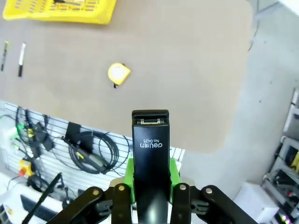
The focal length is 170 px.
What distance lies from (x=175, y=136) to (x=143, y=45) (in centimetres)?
31.5

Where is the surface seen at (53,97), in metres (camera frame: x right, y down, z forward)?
(-0.347, -0.071, 0.545)

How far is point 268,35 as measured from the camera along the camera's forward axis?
1.272 metres

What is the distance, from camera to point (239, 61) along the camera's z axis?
50.0 centimetres

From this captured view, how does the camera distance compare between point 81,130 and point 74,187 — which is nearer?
point 81,130

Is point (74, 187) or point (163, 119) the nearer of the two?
point (163, 119)

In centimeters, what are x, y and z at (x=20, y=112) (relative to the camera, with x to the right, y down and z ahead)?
(-67.5, -2.2, 70.8)

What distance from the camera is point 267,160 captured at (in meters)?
1.573

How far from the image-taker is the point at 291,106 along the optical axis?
1.399 m

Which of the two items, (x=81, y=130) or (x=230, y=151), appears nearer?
(x=81, y=130)

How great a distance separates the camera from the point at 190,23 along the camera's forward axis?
0.476 metres

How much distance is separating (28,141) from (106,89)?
56.5 centimetres

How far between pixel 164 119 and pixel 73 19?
471mm

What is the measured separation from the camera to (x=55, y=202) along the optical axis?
2.536 ft

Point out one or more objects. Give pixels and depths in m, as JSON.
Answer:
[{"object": "black stapler", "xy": [151, 144], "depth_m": 0.113}]

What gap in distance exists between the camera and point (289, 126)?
1.451 m

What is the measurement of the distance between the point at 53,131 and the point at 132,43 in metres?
0.561

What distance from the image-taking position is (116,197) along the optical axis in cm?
9.3
